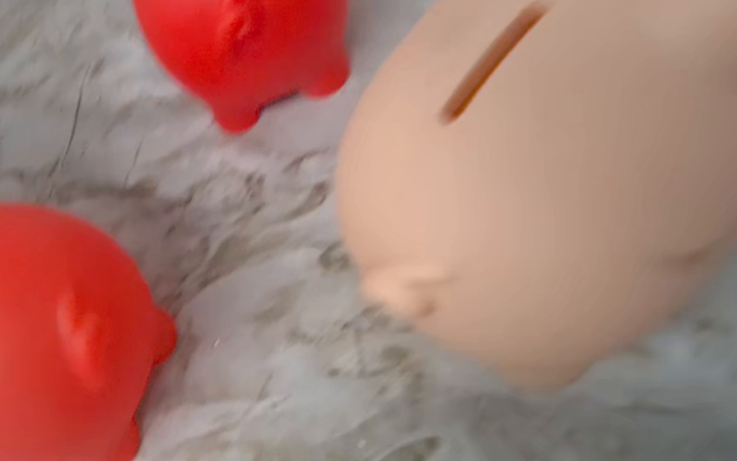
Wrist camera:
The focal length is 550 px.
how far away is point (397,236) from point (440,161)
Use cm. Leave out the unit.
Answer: 2
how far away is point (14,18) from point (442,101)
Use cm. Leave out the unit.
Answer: 44
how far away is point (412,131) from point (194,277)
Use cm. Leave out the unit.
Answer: 15
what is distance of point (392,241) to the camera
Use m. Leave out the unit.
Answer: 0.15
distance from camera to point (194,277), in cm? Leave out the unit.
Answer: 26
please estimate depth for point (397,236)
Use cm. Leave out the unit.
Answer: 15
